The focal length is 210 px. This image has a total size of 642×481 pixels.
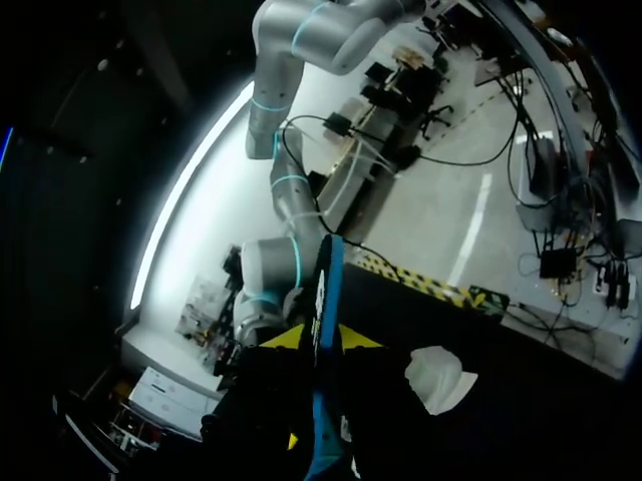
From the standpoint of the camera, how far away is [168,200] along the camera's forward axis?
2168 mm

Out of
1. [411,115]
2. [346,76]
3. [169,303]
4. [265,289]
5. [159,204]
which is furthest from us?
[346,76]

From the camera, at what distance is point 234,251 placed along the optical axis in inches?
104.18

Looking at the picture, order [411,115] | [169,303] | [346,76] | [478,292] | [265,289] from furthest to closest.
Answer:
[346,76] → [169,303] → [411,115] → [478,292] → [265,289]

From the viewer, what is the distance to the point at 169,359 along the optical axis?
2.577 metres

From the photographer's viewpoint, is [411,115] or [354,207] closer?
[411,115]

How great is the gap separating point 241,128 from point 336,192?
1.822m

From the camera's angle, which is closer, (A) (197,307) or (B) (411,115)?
(B) (411,115)

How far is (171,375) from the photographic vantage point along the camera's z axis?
7.303 feet

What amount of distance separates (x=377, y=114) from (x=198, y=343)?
16.678 ft

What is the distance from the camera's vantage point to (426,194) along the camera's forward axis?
1.865 meters

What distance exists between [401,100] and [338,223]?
2144 mm

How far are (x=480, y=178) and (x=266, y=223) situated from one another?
104.41 inches

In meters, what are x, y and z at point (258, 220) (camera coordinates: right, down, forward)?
(-0.901, -0.357, 2.913)

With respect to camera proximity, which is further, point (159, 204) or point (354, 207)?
point (354, 207)

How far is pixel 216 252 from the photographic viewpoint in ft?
9.261

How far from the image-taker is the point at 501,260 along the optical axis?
871 mm

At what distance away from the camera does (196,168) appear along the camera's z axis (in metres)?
2.650

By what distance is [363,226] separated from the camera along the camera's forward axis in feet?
9.187

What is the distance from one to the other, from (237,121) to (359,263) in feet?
9.136

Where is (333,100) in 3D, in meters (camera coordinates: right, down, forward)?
(0.202, -2.463, 2.977)

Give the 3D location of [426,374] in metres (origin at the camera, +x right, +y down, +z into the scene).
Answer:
(0.146, 0.178, 0.228)

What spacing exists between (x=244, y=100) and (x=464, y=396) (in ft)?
11.545
